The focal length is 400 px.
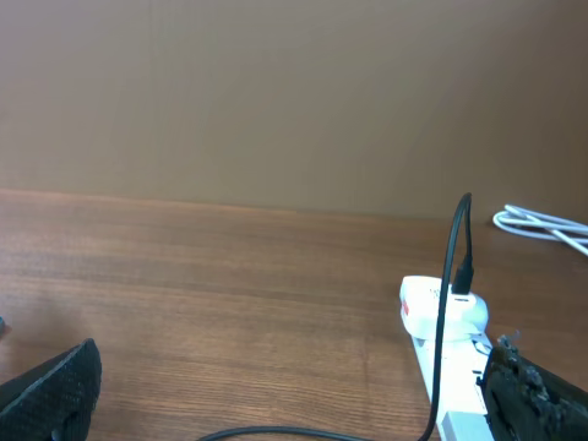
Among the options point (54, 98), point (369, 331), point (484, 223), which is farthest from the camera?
point (484, 223)

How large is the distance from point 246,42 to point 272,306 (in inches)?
14.22

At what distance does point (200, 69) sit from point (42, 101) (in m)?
0.246

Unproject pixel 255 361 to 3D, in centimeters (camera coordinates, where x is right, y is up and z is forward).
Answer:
(-3.3, -12.2, 34.3)

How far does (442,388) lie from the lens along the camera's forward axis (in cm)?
30.3

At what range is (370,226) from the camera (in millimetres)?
607

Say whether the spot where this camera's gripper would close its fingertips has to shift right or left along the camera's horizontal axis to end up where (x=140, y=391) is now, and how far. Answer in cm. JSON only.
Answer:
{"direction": "left", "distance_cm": 11.9}

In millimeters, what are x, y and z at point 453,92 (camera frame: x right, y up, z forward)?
(229, 183, 566)

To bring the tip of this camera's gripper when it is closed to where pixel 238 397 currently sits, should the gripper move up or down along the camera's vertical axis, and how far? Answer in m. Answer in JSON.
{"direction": "down", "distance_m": 0.104}

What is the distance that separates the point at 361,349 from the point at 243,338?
110 millimetres

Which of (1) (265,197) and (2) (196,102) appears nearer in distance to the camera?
(2) (196,102)

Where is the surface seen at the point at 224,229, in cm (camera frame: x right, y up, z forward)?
(-9.8, -1.3, 56.4)

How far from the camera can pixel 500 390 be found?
0.289 feet

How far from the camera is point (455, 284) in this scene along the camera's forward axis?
13.93 inches

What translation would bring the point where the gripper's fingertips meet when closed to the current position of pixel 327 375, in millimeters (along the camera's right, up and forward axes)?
(29, -96, 241)

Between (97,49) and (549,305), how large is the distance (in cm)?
66.6

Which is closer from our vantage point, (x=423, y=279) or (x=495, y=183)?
(x=423, y=279)

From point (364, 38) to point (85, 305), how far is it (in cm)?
47.4

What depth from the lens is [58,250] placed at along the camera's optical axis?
1.599 feet

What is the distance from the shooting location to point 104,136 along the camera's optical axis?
0.607 metres

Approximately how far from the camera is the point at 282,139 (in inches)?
23.68

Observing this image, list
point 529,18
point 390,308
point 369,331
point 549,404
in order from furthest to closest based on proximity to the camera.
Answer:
point 529,18 > point 390,308 > point 369,331 > point 549,404

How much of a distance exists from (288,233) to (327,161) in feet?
0.438

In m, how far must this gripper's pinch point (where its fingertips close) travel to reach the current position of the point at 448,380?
0.261

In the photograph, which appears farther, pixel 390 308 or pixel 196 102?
pixel 196 102

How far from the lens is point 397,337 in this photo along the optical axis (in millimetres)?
383

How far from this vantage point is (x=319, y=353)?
0.358 metres
